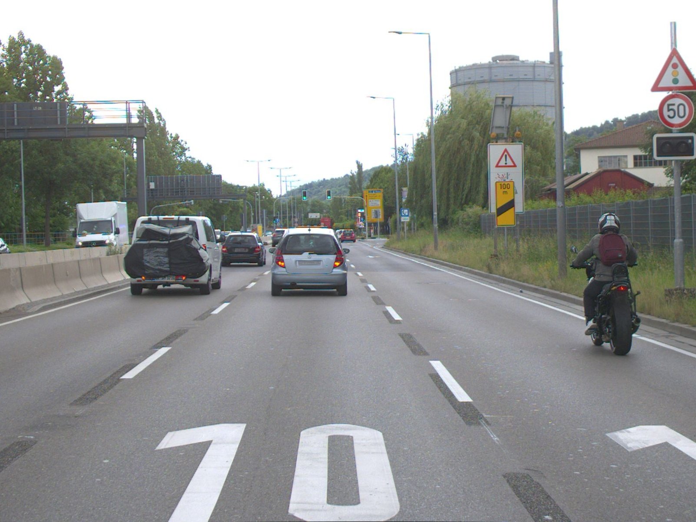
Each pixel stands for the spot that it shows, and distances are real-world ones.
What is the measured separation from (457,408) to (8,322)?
13.3 m

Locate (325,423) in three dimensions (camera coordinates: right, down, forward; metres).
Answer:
(-0.18, 1.26, 11.63)

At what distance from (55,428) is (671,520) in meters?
5.31

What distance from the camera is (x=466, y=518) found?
25.8 feet

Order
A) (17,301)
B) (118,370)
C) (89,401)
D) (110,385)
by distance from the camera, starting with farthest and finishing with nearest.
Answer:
(17,301) → (118,370) → (110,385) → (89,401)

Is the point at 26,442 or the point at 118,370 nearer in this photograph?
the point at 26,442

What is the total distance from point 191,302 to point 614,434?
20394mm

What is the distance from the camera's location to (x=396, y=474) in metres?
9.24

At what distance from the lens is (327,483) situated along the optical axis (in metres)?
8.99

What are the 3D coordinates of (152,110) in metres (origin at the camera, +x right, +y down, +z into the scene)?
(-8.18, -6.28, 62.55)

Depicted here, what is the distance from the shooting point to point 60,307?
29.1 metres

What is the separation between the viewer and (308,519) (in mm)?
7897

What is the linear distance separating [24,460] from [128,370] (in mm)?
6141

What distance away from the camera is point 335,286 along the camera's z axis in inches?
1321

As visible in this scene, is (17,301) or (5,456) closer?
(5,456)

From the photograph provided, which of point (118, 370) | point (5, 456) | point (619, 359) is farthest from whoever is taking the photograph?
point (619, 359)

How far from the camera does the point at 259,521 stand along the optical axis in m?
7.85

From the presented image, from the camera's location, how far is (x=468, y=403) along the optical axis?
42.7 ft

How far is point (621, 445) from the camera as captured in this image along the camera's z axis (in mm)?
10462

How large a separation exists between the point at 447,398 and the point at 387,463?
368 centimetres

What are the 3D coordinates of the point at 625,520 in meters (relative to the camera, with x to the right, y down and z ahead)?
(1.46, 1.35, 7.83)

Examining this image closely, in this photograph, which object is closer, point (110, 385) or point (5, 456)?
point (5, 456)

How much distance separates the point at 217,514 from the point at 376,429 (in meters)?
3.37
